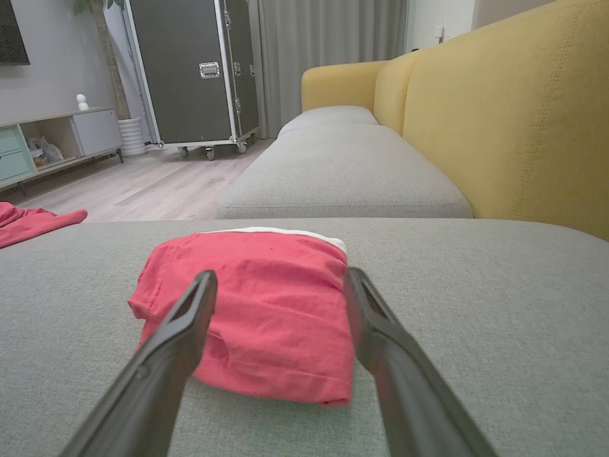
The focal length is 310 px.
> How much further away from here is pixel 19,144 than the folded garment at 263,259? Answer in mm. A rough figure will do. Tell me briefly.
Around 1644 millimetres deeper.
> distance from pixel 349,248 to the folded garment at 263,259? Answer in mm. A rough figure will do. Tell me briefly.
About 159 millimetres apart.
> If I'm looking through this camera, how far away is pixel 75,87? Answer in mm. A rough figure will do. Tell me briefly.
Depth: 2730 millimetres.
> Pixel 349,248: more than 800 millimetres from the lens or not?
No
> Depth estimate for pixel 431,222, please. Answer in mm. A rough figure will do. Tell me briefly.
Roughly 464 millimetres from the viewpoint.
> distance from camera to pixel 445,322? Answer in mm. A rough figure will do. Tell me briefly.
260 millimetres, roughly.
